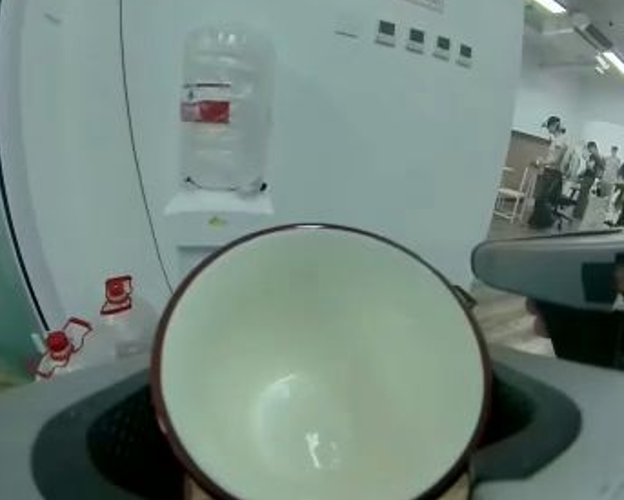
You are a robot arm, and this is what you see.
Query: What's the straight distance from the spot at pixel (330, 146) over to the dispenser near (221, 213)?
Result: 19.7 inches
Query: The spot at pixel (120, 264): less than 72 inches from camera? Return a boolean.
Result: true
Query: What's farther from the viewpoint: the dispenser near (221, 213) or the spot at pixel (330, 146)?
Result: the spot at pixel (330, 146)
